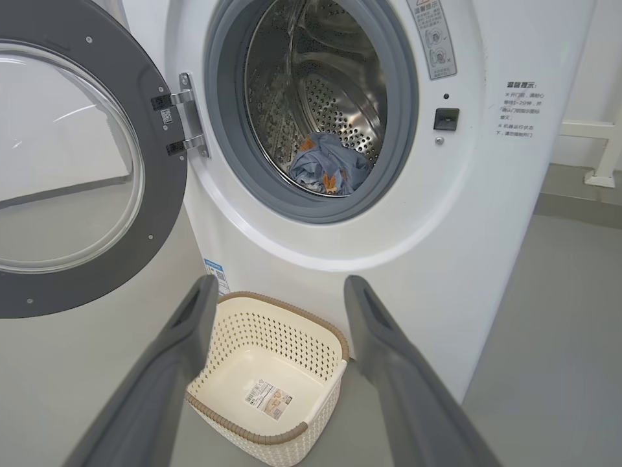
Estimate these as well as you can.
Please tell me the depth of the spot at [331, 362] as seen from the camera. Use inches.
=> Roughly 21.4 in.
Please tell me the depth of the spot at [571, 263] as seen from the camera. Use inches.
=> Roughly 32.3 in.
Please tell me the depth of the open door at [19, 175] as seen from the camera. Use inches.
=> Roughly 13.2 in.
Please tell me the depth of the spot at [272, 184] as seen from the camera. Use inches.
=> Roughly 21.3 in.
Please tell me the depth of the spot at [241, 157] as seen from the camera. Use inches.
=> Roughly 20.6 in.
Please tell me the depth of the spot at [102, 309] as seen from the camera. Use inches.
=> Roughly 30.5 in.
